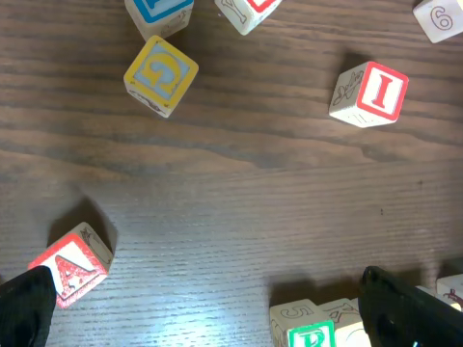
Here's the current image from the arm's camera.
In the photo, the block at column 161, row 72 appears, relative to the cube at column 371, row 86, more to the left.
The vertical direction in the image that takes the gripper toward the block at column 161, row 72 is up.
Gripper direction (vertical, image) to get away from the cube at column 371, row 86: down.
